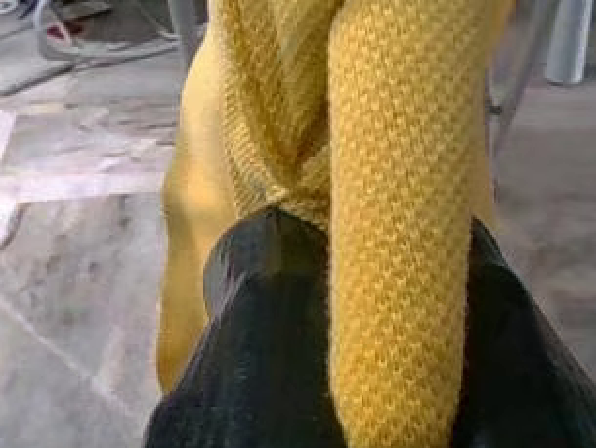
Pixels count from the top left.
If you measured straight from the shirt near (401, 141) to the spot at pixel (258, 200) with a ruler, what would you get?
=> roughly 2.7 centimeters
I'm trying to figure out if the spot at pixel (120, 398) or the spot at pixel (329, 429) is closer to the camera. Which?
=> the spot at pixel (329, 429)
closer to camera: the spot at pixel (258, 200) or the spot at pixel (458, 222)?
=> the spot at pixel (458, 222)
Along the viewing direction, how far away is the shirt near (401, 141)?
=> roughly 5.9 centimeters
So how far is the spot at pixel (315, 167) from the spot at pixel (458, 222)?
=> roughly 2.1 centimeters
